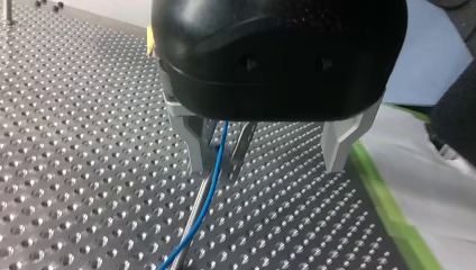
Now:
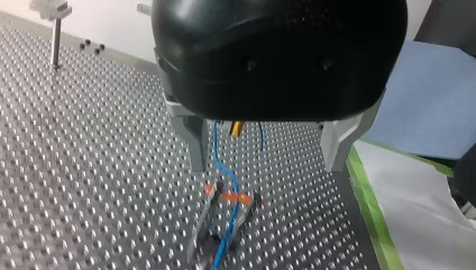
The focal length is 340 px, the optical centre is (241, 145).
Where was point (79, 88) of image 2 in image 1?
[39, 43]
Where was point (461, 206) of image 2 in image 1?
[439, 149]
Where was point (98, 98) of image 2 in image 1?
[62, 53]
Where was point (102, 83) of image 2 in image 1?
[65, 39]
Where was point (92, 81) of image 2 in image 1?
[54, 37]
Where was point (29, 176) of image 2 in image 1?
out of view
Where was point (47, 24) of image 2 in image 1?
out of view
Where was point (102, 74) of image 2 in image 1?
[64, 31]
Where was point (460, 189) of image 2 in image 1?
[438, 133]
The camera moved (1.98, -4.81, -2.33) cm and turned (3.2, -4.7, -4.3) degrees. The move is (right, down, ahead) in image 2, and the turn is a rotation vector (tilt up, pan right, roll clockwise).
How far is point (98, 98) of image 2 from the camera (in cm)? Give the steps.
In image 1: (62, 53)
Lens distortion: small
Without the rotation = (62, 53) rotated by (-3.2, 4.7, 4.3) degrees = (105, 65)
Shift in y = 65 − 98 = -33 px
Pixels from centre = 65 − 145 = -80 px
Depth = (focal length × move down − pixels from centre × move ahead) / shift = (340 × (-4.81) − (-80) × (-2.33)) / (-33) = (-1635.4 − 186.4) / (-33) = -1821.8 / (-33) = 55.2 cm
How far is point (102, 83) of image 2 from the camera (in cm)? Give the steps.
In image 1: (65, 39)
Lens distortion: small
Without the rotation = (65, 39) rotated by (-3.2, 4.7, 4.3) degrees = (109, 52)
Shift in y = 52 − 83 = -31 px
Pixels from centre = 52 − 145 = -93 px
Depth = (focal length × move down − pixels from centre × move ahead) / shift = (340 × (-4.81) − (-93) × (-2.33)) / (-31) = (-1635.4 − 216.69) / (-31) = -1852.09 / (-31) = 59.7 cm
